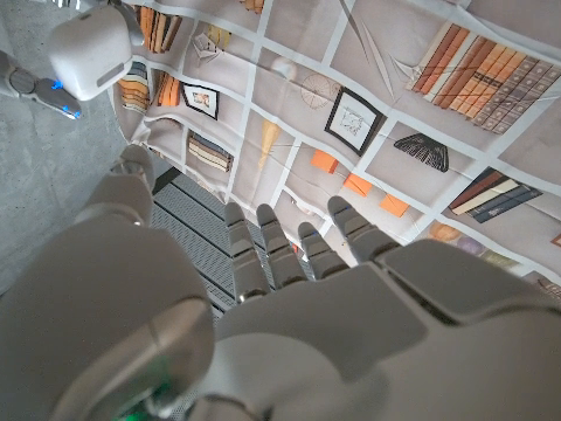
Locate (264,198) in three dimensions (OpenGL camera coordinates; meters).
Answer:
(-0.053, 0.035, -0.814)

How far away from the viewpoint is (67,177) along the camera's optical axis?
3.394ft

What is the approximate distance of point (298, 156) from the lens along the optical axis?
681mm

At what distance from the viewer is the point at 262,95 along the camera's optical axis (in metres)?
0.63

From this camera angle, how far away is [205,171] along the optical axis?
868mm

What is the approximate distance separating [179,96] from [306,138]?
389mm

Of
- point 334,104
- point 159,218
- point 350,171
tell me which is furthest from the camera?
point 159,218

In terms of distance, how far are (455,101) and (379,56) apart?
0.506 ft

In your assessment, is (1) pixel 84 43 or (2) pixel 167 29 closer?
(1) pixel 84 43

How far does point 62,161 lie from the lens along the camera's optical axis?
3.207 feet

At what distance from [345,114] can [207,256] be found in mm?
1158

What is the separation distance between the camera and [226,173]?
33.02 inches

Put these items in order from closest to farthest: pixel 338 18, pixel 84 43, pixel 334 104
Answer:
1. pixel 84 43
2. pixel 338 18
3. pixel 334 104

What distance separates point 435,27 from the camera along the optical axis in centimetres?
46.5

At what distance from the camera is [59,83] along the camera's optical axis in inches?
6.18

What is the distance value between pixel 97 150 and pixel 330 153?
3.508 ft

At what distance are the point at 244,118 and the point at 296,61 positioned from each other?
0.635ft

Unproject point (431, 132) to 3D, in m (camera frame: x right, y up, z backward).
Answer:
(0.293, 0.139, -0.548)

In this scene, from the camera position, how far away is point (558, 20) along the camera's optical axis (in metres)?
0.42

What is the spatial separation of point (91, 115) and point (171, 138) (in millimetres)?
434

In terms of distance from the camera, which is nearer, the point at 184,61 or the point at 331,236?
the point at 184,61

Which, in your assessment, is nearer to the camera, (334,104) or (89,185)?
(334,104)

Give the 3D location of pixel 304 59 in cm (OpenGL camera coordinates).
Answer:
(4.7, 29.1, -56.1)
